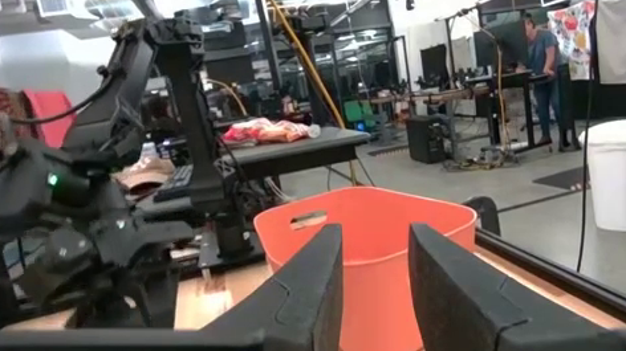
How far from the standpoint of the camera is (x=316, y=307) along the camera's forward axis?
0.07m

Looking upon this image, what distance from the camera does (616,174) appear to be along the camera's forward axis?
228.4 centimetres

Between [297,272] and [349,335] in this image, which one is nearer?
[297,272]

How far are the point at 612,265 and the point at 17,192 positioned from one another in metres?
2.46

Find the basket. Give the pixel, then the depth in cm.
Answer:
[369, 211], 65.4 cm

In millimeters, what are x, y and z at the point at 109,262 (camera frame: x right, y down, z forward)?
(-197, 85, 430)

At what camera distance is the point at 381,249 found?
64.1 cm

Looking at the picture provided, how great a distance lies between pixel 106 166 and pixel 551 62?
13.660 ft

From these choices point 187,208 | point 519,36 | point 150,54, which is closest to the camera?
point 150,54

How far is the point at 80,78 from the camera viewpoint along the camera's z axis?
4.73 metres

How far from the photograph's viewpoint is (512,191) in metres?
3.32

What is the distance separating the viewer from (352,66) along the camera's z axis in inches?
216.62

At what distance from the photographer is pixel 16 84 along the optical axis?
14.801 feet

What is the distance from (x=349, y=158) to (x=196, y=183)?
506 mm

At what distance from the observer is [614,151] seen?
2.25 metres

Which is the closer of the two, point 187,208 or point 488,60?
point 187,208

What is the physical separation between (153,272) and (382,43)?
213.53 inches

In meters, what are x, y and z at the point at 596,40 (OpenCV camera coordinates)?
(3.136, -1.497, 4.474)
